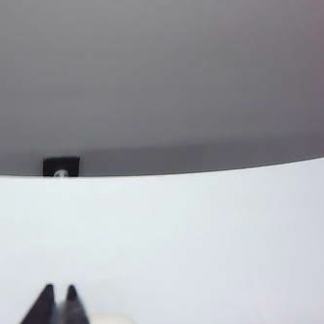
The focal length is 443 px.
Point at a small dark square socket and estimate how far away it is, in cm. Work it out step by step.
Position in the image: (61, 166)
Edges: (42, 166), (79, 166)
Apparent size = 79 - 42 = 37 px
Real size ≈ 8.9 cm
Distance = focal length · real size / apparent size = 443 · 8.9 / 37 = 106.6 cm
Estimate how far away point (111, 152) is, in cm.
106.7
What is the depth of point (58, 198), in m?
0.575
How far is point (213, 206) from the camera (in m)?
0.588
